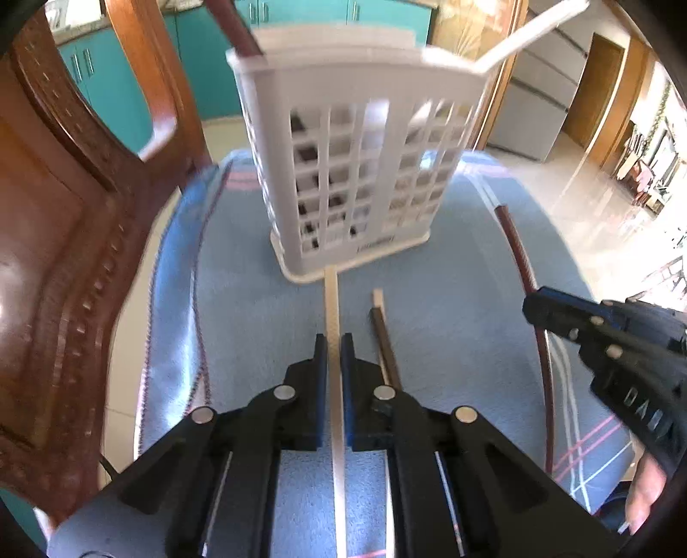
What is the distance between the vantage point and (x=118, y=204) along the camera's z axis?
0.113 metres

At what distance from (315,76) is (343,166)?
0.052 m

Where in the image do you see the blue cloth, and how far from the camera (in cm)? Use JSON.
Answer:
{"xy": [240, 309], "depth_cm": 17.8}

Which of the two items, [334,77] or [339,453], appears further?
[339,453]

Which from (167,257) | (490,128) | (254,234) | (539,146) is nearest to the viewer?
(167,257)

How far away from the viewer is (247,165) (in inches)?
10.16

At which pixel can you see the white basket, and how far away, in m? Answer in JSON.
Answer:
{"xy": [357, 172], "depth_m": 0.133}

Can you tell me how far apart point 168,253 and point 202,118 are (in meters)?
1.413

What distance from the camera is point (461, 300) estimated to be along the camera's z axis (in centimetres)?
19.2

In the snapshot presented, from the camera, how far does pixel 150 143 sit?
151 mm

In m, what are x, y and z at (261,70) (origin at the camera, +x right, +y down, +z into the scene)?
(-0.025, -0.075, 0.071)

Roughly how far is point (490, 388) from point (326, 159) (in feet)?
0.596

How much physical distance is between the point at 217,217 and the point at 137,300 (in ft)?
2.131

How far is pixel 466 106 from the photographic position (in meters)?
0.114

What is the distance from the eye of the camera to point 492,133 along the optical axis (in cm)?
119.5

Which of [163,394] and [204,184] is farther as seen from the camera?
[204,184]

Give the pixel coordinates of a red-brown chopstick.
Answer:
(521, 257)

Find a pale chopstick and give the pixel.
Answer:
(331, 309)

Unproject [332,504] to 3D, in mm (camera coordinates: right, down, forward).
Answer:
(1, 134, 113)

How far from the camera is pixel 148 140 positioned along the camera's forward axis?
754 millimetres

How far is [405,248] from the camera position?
217 millimetres

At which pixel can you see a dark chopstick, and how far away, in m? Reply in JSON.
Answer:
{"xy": [386, 343], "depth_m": 0.167}
